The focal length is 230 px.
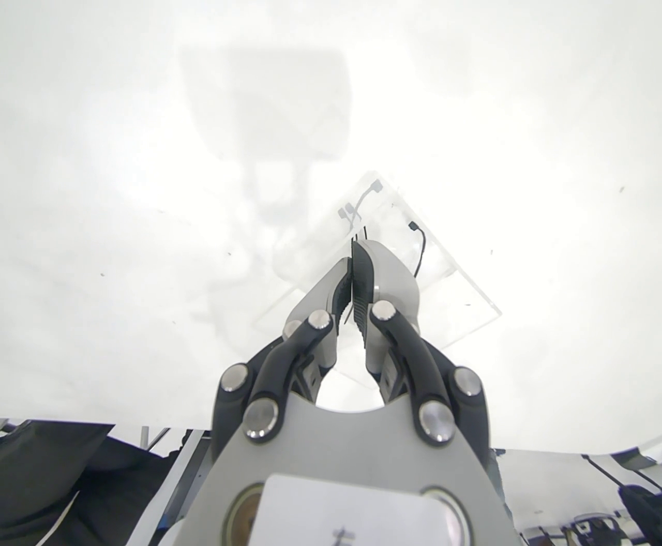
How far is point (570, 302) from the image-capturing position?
18.2cm

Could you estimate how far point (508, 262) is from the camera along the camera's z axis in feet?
0.52

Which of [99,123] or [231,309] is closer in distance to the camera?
[99,123]

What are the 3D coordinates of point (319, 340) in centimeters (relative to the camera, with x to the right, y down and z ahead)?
(-1.1, 3.0, 8.2)

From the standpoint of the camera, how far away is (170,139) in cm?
10.7

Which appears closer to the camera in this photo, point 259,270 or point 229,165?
point 229,165

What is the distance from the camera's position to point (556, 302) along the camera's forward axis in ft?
0.59

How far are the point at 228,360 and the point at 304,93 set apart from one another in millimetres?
198

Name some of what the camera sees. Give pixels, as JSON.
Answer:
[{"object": "thin black zip tie", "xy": [423, 241]}, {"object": "clear plastic plate", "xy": [455, 289]}]

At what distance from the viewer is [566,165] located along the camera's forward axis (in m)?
0.13

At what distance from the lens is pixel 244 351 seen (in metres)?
0.19

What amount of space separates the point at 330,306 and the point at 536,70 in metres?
0.14

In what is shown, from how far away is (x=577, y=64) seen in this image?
0.337ft

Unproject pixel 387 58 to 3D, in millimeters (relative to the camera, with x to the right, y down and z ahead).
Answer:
(16, -83, 97)

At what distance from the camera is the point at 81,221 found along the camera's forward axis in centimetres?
12.4

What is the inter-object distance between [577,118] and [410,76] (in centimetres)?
8.8

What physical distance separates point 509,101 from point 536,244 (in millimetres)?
92

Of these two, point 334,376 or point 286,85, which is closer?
point 286,85
